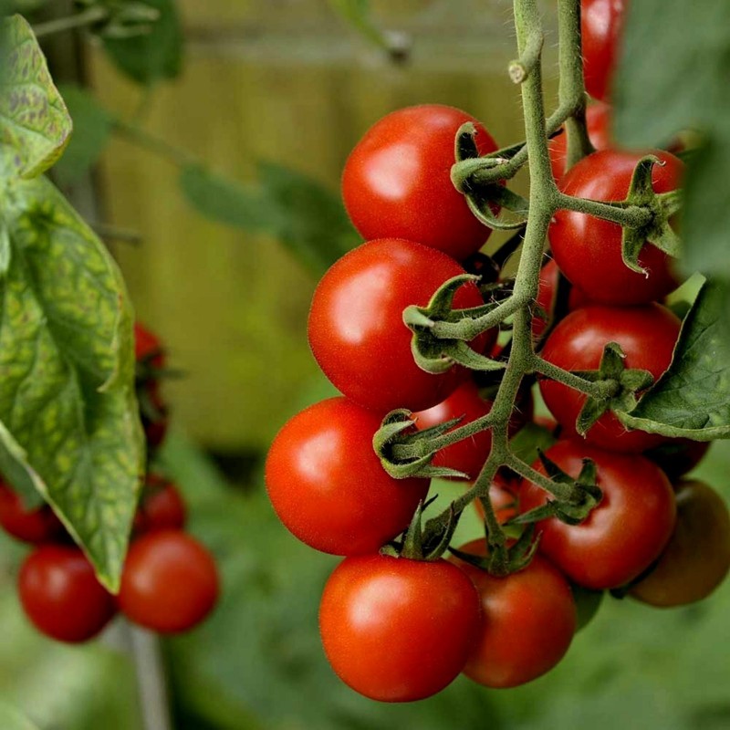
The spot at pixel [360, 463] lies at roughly 33.1cm from the camera.
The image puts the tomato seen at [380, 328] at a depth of 32.3cm.
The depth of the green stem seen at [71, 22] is 47.8cm.
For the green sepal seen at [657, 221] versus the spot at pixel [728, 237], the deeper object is the green sepal seen at [657, 221].
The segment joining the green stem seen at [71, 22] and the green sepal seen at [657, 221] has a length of 22.6cm.
